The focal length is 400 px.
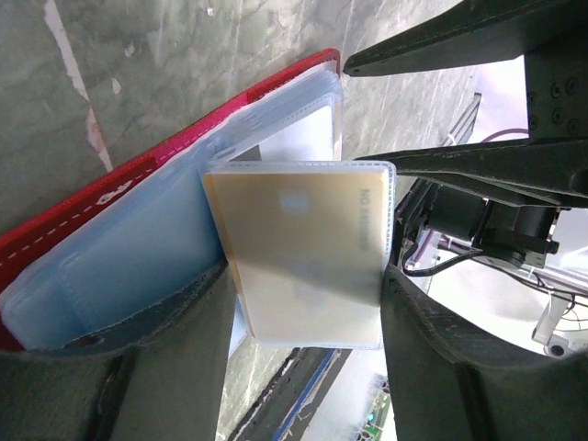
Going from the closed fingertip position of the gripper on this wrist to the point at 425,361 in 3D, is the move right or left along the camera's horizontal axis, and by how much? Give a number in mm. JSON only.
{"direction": "right", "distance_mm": 20}

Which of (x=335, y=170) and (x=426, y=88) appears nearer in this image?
(x=335, y=170)

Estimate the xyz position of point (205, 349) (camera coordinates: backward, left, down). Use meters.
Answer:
(-0.103, 0.022, 0.033)

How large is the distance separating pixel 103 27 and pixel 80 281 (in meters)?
0.058

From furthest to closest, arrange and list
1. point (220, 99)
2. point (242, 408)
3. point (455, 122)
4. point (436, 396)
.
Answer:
point (455, 122) > point (242, 408) > point (220, 99) > point (436, 396)

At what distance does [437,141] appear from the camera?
45.6cm

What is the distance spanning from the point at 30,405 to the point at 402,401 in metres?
0.080

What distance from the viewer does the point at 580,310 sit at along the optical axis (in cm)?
74.6

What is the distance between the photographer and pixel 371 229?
0.403 feet

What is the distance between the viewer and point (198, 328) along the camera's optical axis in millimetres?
98

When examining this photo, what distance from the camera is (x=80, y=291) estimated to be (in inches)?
3.88

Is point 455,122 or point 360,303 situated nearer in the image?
point 360,303

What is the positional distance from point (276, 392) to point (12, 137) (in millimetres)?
222

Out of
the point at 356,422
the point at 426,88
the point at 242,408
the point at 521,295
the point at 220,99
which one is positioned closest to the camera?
the point at 220,99

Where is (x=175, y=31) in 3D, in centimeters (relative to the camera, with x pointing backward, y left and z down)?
(-10.6, 3.1, -4.9)

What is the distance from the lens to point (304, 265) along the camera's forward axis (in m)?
0.135

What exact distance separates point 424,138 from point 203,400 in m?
0.354

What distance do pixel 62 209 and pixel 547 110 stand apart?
0.550 ft

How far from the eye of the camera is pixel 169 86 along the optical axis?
0.110 metres

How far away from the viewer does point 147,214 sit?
110 mm

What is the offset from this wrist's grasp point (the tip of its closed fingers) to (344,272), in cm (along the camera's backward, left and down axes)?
(1.5, -1.1, -0.1)

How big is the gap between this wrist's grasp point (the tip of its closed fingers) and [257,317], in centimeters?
2.8

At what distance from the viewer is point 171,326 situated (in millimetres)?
87

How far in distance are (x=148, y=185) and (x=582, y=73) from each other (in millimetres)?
146

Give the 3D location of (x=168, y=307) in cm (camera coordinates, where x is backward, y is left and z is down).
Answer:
(-9.9, 3.0, 2.1)

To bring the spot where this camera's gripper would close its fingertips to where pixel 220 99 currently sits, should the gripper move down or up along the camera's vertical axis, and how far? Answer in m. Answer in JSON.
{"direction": "up", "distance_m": 0.057}
